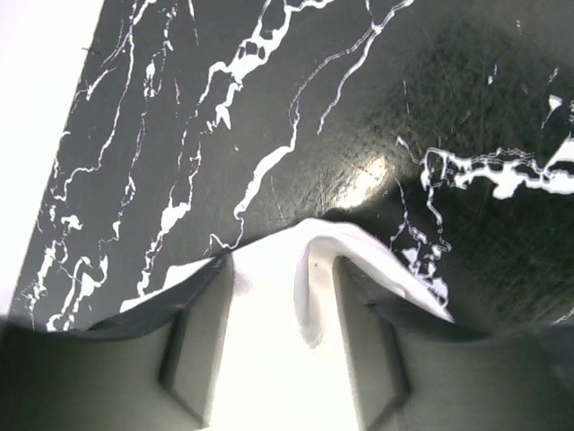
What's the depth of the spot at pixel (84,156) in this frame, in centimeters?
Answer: 23.8
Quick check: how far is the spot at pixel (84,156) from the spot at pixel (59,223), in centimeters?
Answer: 6.3
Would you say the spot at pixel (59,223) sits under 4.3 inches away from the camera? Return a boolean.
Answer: False
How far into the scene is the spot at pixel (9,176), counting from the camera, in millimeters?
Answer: 269
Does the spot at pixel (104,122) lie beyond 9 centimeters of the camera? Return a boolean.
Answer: True
